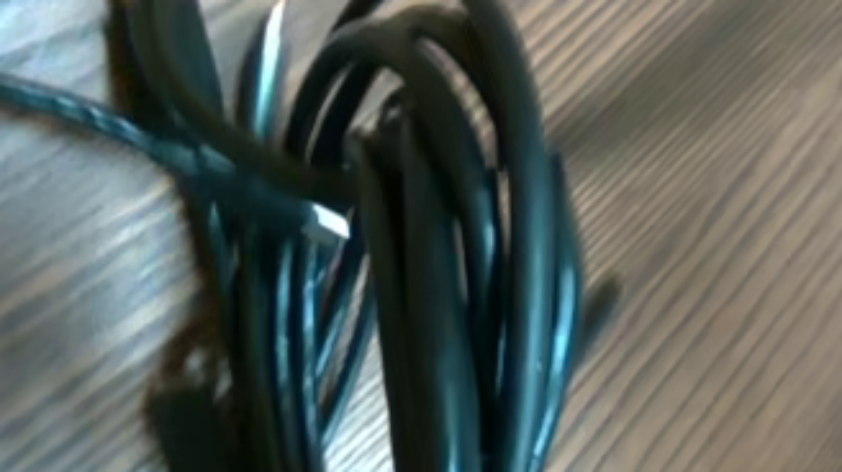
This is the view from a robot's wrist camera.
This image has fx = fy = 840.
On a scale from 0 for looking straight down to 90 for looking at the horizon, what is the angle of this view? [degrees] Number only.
31
